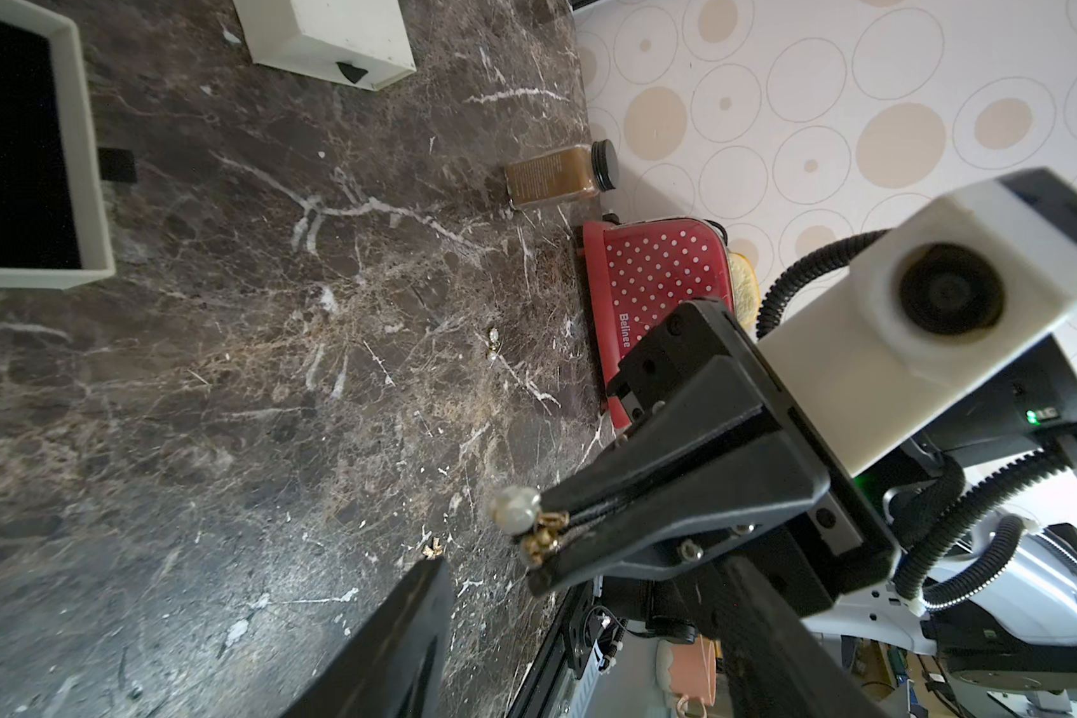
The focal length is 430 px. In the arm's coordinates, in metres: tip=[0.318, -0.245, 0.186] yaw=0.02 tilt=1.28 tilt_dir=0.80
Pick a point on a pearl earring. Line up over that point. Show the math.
Pearl earring: pixel (517, 509)
Where the gripper would land: (573, 577)
Offset right in the picture ≈ -0.012 m
Offset up in the picture ≈ 0.014 m
Picture right, in the arm's axes = (cos(yaw), sin(yaw)) = (cos(0.02), sin(0.02)) = (1.000, 0.020)
Picture up, in the arm's axes = (-sin(yaw), cos(yaw)) = (-0.020, 1.000)
Move = offset right × picture right + offset up × picture up = -0.012 × (1.000, 0.020) + 0.014 × (-0.020, 1.000) = (-0.012, 0.014) m
Goal = tip + move = (0.318, -0.245) + (-0.012, 0.014) = (0.306, -0.231) m
Distance to move = √((-0.012)² + 0.014²) = 0.018 m
Lined up before the move (within 0.02 m)? 0.018 < 0.02, so yes
